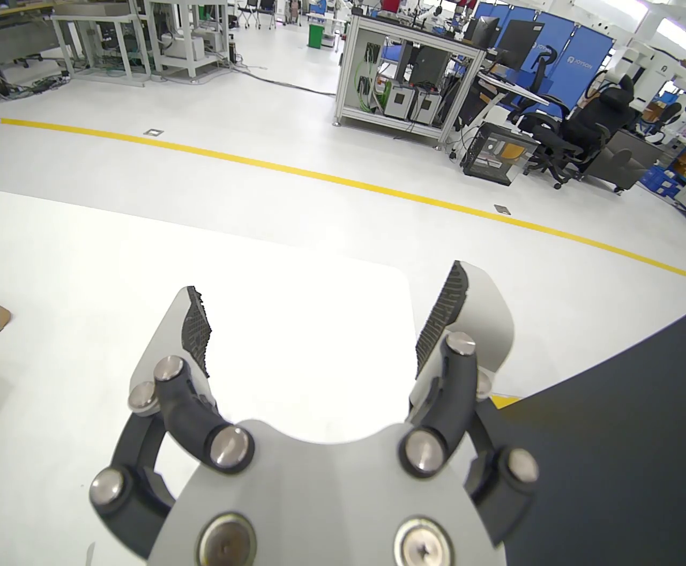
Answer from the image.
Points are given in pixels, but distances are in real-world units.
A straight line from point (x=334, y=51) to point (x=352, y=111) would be 4.75 meters long.
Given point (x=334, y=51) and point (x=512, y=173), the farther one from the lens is point (x=334, y=51).
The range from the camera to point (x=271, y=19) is 6.00 meters.
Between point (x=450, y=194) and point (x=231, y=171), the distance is 1.71 meters.
